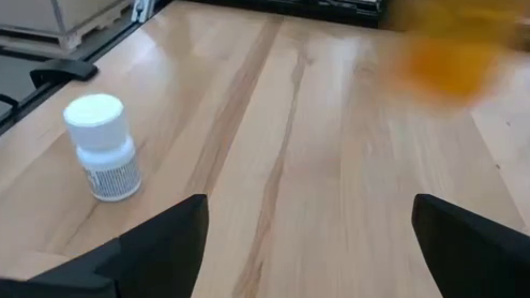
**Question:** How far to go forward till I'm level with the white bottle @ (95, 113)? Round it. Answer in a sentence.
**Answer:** The white bottle @ (95, 113) lies ahead of the gripper tips, along the gripper axis, by 4 inches.

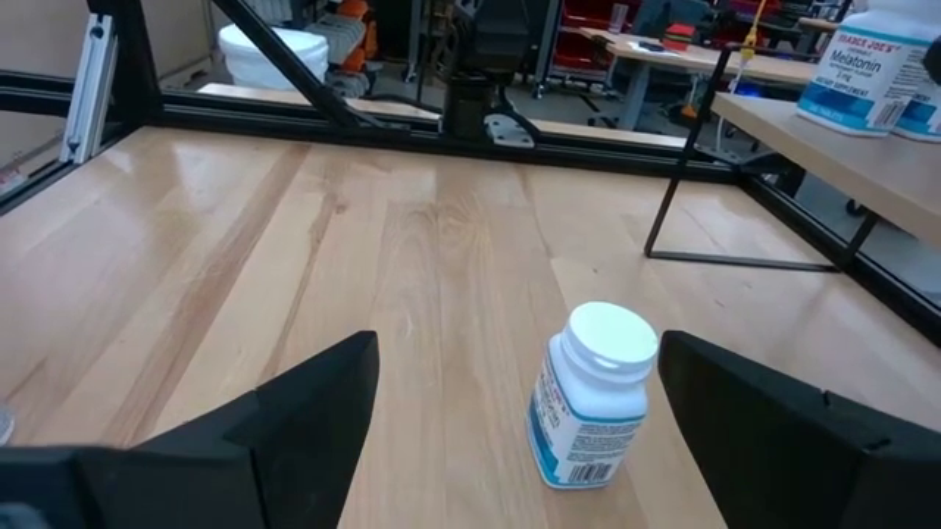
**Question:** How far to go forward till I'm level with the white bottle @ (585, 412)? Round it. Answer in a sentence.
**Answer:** The white bottle @ (585, 412) lies ahead of the gripper tips, along the gripper axis, by 3 inches.

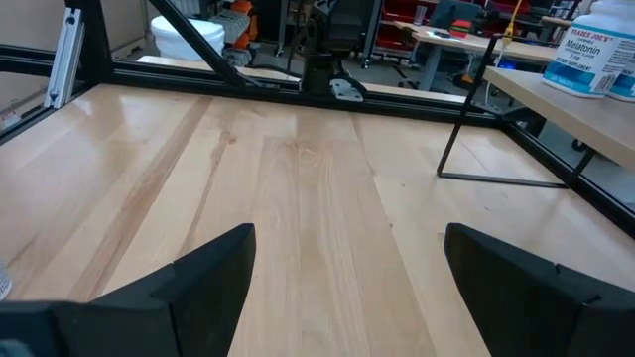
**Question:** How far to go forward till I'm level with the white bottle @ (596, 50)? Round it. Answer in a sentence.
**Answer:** The white bottle @ (596, 50) lies ahead of the gripper tips, along the gripper axis, by 8 inches.

